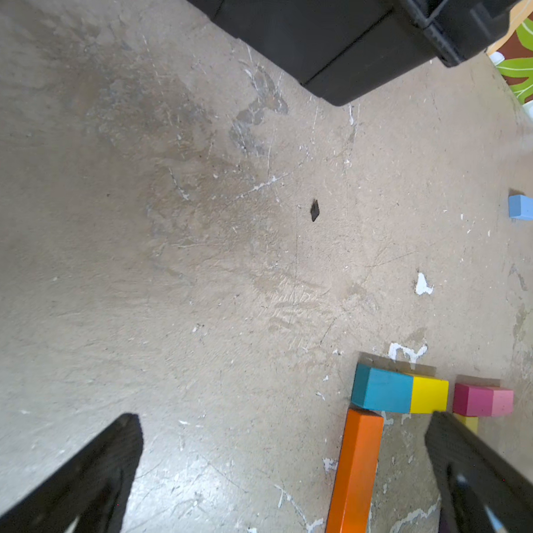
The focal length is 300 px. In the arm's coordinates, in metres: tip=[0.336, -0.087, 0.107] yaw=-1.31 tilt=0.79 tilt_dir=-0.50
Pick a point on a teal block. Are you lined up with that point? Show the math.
Teal block: pixel (383, 389)
Spot straight below the gripper: (195, 365)
Gap right in the image ≈ 0.150 m
Gap up in the image ≈ -0.037 m
Image right, in the arm's axes = (cos(yaw), sin(yaw)) = (cos(-1.31), sin(-1.31)) = (0.258, -0.966)
Image up, in the arm's axes = (-sin(yaw), cos(yaw)) = (0.966, 0.258)
Move = gap right × image right + gap up × image up = 0.150 × (0.258, -0.966) + (-0.037) × (0.966, 0.258) = (0.003, -0.154) m
Goal = tip + move = (0.336, -0.087) + (0.003, -0.154) = (0.339, -0.241) m
Distance to move = √(0.003² + (-0.154)²) = 0.154 m
Lined up (within 0.02 m)? 0.154 ≥ 0.02, so no
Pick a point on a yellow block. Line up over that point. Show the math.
Yellow block: pixel (429, 395)
Spot straight below the gripper: (195, 365)
Gap right in the image ≈ 0.215 m
Gap up in the image ≈ -0.053 m
Image right, in the arm's axes = (cos(yaw), sin(yaw)) = (cos(-1.31), sin(-1.31)) = (0.258, -0.966)
Image up, in the arm's axes = (-sin(yaw), cos(yaw)) = (0.966, 0.258)
Move = gap right × image right + gap up × image up = 0.215 × (0.258, -0.966) + (-0.053) × (0.966, 0.258) = (0.004, -0.221) m
Goal = tip + move = (0.336, -0.087) + (0.004, -0.221) = (0.340, -0.308) m
Distance to move = √(0.004² + (-0.221)²) = 0.221 m
Already lined up (within 0.02 m)? 0.221 ≥ 0.02, so no
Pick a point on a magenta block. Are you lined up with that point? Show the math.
Magenta block: pixel (467, 398)
Spot straight below the gripper: (195, 365)
Gap right in the image ≈ 0.289 m
Gap up in the image ≈ -0.071 m
Image right, in the arm's axes = (cos(yaw), sin(yaw)) = (cos(-1.31), sin(-1.31)) = (0.258, -0.966)
Image up, in the arm's axes = (-sin(yaw), cos(yaw)) = (0.966, 0.258)
Move = gap right × image right + gap up × image up = 0.289 × (0.258, -0.966) + (-0.071) × (0.966, 0.258) = (0.006, -0.297) m
Goal = tip + move = (0.336, -0.087) + (0.006, -0.297) = (0.342, -0.384) m
Distance to move = √(0.006² + (-0.297)²) = 0.297 m
Lined up (within 0.02 m)? 0.297 ≥ 0.02, so no
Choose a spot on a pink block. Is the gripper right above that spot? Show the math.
Pink block: pixel (502, 402)
Spot straight below the gripper: (195, 365)
Gap right in the image ≈ 0.372 m
Gap up in the image ≈ -0.091 m
Image right, in the arm's axes = (cos(yaw), sin(yaw)) = (cos(-1.31), sin(-1.31)) = (0.258, -0.966)
Image up, in the arm's axes = (-sin(yaw), cos(yaw)) = (0.966, 0.258)
Move = gap right × image right + gap up × image up = 0.372 × (0.258, -0.966) + (-0.091) × (0.966, 0.258) = (0.008, -0.383) m
Goal = tip + move = (0.336, -0.087) + (0.008, -0.383) = (0.344, -0.470) m
Distance to move = √(0.008² + (-0.383)²) = 0.383 m
Lined up (within 0.02 m)? 0.383 ≥ 0.02, so no
